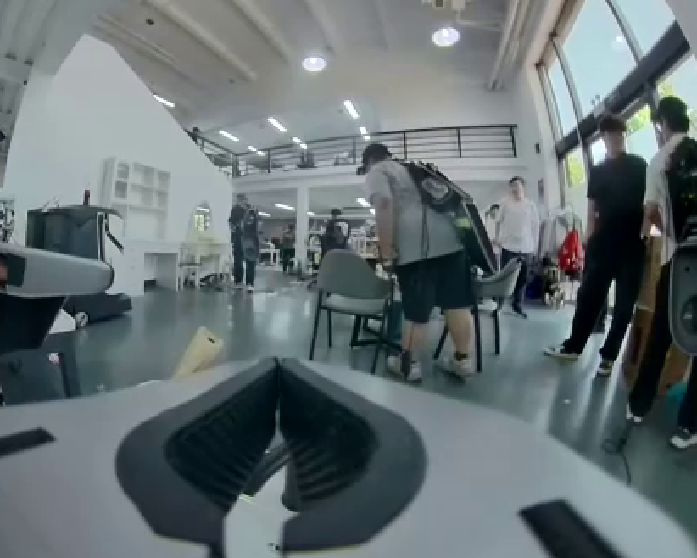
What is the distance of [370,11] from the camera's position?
157.81 inches

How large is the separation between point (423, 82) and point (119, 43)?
8061mm

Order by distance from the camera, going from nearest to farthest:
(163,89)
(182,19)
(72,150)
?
(72,150), (182,19), (163,89)

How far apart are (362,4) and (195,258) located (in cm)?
646.3

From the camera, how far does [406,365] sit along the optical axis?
5.472ft

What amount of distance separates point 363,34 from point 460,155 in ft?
12.615

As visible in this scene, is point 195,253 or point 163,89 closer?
point 195,253

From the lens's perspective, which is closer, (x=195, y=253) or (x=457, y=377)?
(x=457, y=377)

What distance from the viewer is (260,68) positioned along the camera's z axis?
565.3cm

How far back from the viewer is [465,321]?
163.7 cm

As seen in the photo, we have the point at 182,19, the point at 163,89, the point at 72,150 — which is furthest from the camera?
the point at 163,89

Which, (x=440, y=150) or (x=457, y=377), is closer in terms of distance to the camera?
(x=457, y=377)

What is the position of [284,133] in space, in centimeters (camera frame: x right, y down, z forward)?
(-210.6, -513.2, 784.9)

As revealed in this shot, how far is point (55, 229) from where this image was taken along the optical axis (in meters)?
1.215

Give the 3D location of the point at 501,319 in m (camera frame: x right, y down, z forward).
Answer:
(1.863, 0.527, 3.078)

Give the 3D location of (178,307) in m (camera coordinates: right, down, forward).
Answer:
(-1.891, 0.395, 2.510)

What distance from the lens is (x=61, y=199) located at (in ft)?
5.176

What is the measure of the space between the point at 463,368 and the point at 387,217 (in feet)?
3.635

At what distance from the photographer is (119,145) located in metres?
2.201

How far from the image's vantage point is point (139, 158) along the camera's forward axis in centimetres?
256.6

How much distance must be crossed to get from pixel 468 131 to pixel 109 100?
23.592 feet

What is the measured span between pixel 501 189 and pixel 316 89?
5.562m

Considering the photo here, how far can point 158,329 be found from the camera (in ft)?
5.977
